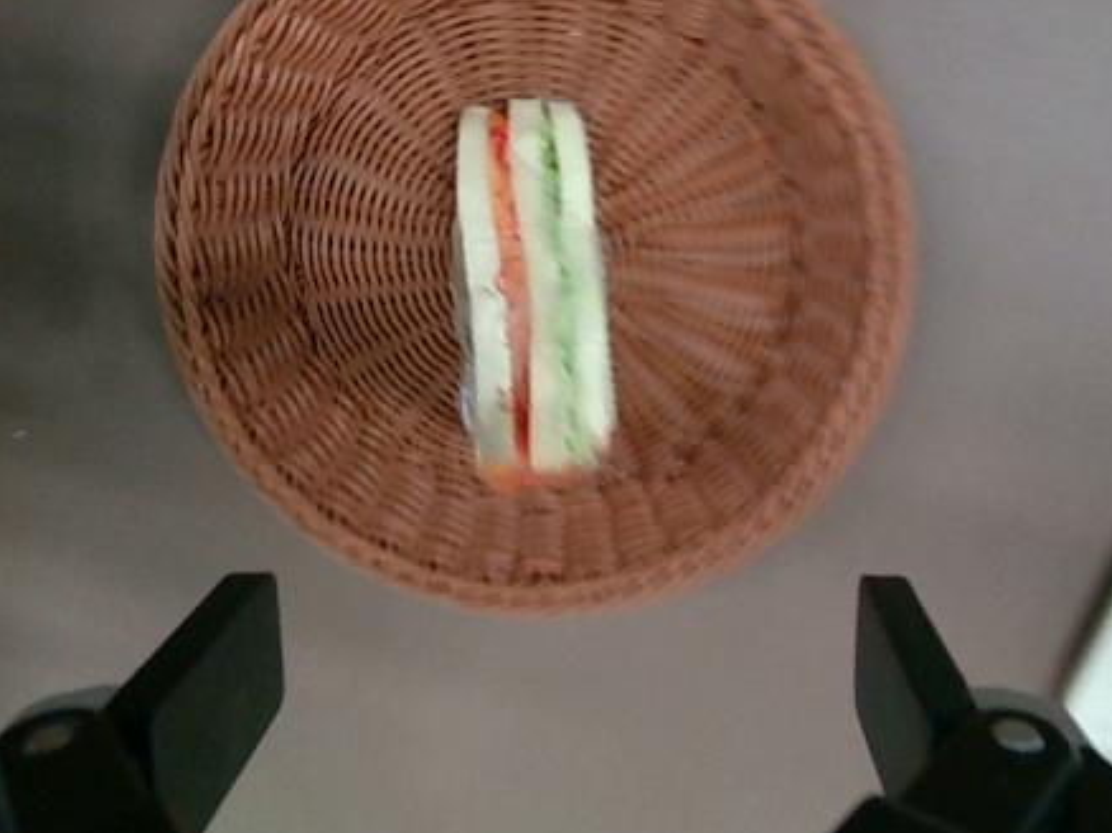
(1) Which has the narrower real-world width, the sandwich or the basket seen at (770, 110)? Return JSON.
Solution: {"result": "sandwich"}
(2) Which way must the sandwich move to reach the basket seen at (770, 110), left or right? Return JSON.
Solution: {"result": "right"}
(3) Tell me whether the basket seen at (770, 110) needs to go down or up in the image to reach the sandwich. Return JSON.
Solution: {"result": "down"}
